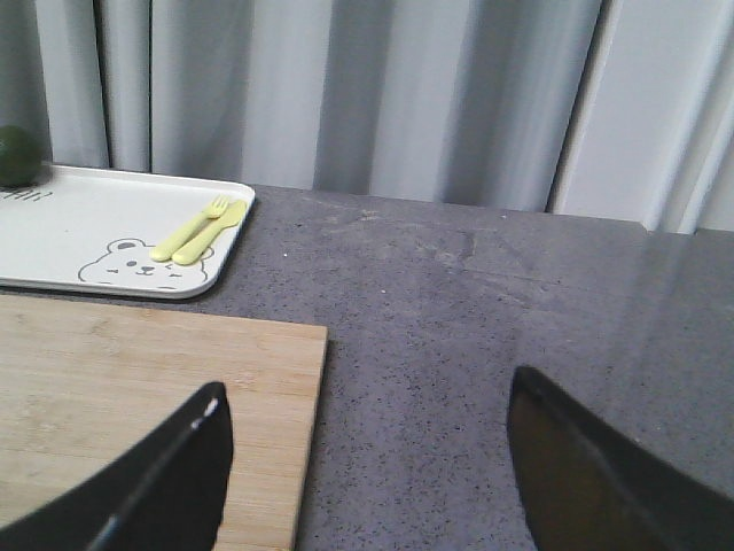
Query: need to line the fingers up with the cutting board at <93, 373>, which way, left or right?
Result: Left, I think.
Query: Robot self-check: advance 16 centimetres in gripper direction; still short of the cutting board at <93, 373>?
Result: yes
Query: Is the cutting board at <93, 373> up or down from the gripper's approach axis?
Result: You'd move down.
